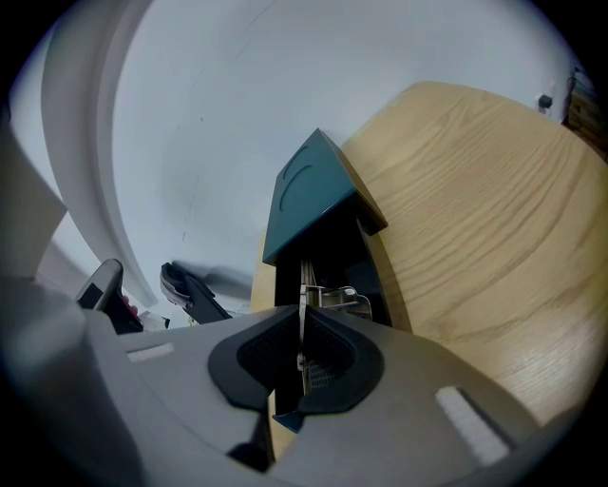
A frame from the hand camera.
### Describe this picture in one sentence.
A gripper with black pads reaches over a dark box with a teal, slanted part, which sits on a light wooden table in front of a pale wall.

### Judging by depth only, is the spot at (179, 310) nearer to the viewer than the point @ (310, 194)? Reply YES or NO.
NO

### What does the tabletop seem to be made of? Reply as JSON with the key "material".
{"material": "wood"}

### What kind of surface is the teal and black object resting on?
A light wooden tabletop

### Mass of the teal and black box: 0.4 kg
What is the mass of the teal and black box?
0.4 kg

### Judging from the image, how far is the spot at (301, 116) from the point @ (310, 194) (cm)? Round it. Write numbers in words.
twenty-one centimetres

